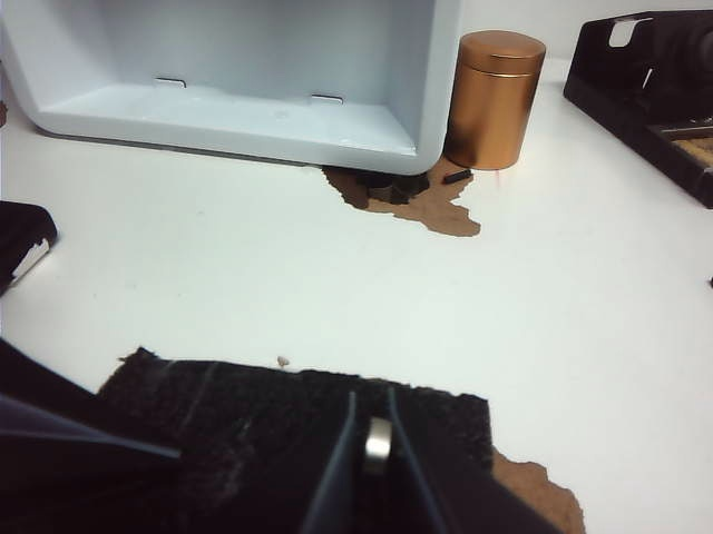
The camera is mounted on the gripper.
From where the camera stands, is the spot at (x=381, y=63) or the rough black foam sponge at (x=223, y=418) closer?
rough black foam sponge at (x=223, y=418)
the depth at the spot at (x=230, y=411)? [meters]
0.135
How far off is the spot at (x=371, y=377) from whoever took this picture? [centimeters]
18.1
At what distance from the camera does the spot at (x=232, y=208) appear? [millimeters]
253
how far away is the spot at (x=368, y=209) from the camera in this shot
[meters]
0.256
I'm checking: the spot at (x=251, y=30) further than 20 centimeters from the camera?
Yes
